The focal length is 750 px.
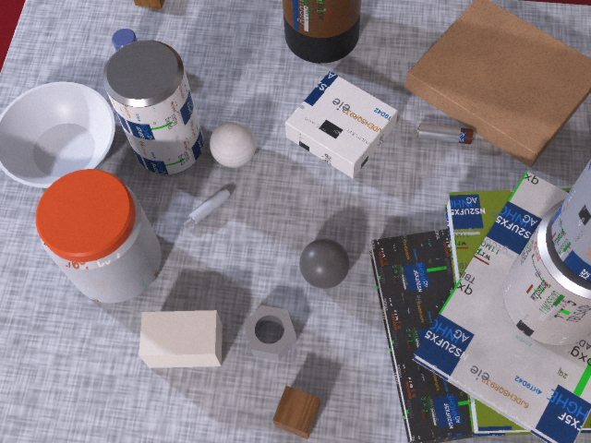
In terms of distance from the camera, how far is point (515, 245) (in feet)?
1.96

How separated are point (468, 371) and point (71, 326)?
1.094 feet

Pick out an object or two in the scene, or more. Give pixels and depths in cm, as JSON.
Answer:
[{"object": "ball", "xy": [324, 263], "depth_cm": 61.9}, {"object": "nut", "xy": [270, 317], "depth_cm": 63.1}, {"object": "battery", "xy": [445, 133], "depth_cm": 70.0}, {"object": "jar", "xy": [99, 235], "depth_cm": 56.6}]

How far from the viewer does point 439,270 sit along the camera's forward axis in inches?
24.82

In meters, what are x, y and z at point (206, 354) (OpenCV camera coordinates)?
(-0.070, 0.105, 0.594)

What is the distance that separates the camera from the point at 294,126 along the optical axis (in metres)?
0.69

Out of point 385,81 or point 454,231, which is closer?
point 454,231

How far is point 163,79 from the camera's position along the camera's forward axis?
1.981 feet

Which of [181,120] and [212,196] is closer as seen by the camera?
[181,120]

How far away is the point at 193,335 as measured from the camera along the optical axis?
59.8cm

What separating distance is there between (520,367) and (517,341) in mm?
20

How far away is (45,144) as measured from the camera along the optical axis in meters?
0.72

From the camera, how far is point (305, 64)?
0.76 metres

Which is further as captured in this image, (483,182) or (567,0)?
(567,0)

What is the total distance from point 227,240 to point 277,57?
20.5 centimetres

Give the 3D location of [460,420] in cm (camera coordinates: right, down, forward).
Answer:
(12.7, 15.3, 57.8)

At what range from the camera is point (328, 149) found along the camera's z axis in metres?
0.68

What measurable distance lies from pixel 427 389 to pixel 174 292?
0.23 m
